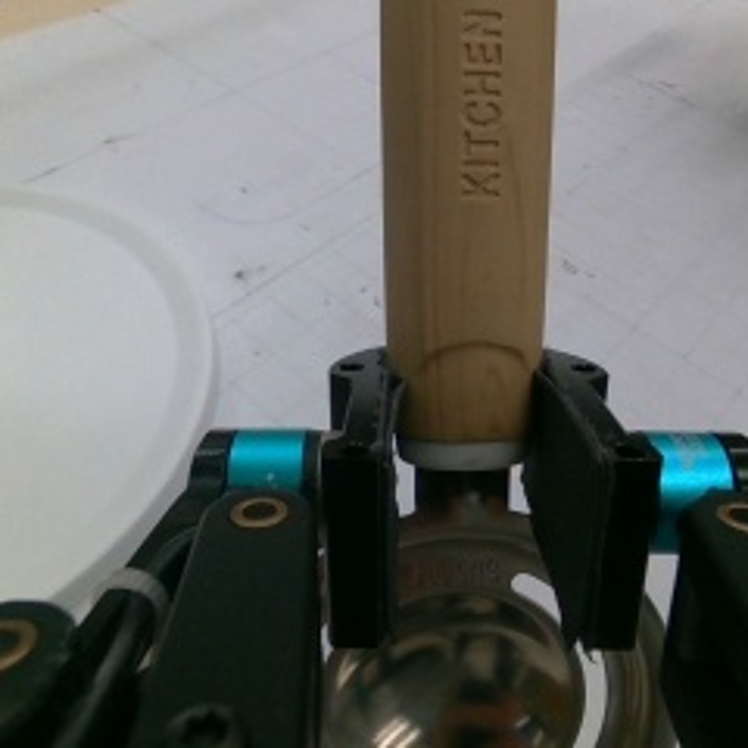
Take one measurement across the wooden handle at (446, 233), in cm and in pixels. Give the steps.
Actual span: about 2.3 cm
Endpoints: (384, 233), (546, 233)
Span in pixels = 546 - 384 = 162 px
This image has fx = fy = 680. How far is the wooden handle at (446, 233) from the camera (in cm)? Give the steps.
Distance = focal length * actual span / span in pixels = 680 * 2.3 / 162 = 9.7 cm
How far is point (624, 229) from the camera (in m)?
0.331
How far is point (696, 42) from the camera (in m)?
0.476
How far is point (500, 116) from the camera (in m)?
0.090
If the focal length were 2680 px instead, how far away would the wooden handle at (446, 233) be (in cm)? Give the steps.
Distance = focal length * actual span / span in pixels = 2680 * 2.3 / 162 = 38.0 cm
